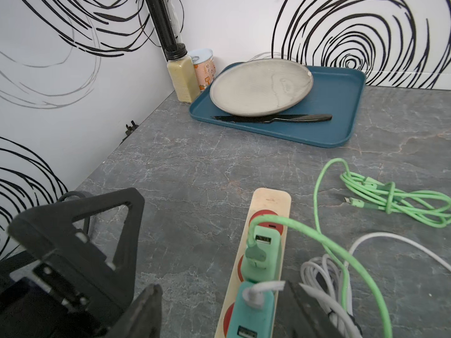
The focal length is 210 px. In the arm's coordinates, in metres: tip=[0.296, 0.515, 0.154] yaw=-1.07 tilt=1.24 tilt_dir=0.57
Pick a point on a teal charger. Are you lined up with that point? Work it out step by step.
Teal charger: pixel (249, 323)
Going straight down, the gripper lands at: (240, 321)
Error right in the image ≈ 0.006 m
Error up in the image ≈ -0.001 m
Image right, in the arm's axes = (cos(yaw), sin(yaw)) = (cos(-1.07), sin(-1.07)) = (0.480, -0.877)
Image up, in the arm's axes = (-sin(yaw), cos(yaw)) = (0.877, 0.480)
Move = error right · image right + error up · image up = 0.006 · (0.480, -0.877) + (-0.001) · (0.877, 0.480) = (0.002, -0.006) m
Target = tip + move = (0.296, 0.515) + (0.002, -0.006) = (0.298, 0.509) m
Length of the move = √(0.002² + (-0.006)²) = 0.006 m
Lined up (within 0.02 m)? 0.006 < 0.02, so yes
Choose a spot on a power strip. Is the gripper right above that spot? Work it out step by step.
Power strip: pixel (270, 204)
Going straight down, the gripper lands at: (240, 321)
Error right in the image ≈ 0.035 m
Error up in the image ≈ 0.116 m
Image right, in the arm's axes = (cos(yaw), sin(yaw)) = (cos(-1.07), sin(-1.07)) = (0.480, -0.877)
Image up, in the arm's axes = (-sin(yaw), cos(yaw)) = (0.877, 0.480)
Move = error right · image right + error up · image up = 0.035 · (0.480, -0.877) + 0.116 · (0.877, 0.480) = (0.119, 0.025) m
Target = tip + move = (0.296, 0.515) + (0.119, 0.025) = (0.415, 0.540) m
Length of the move = √(0.119² + 0.025²) = 0.122 m
Lined up (within 0.02 m)? 0.122 ≥ 0.02, so no
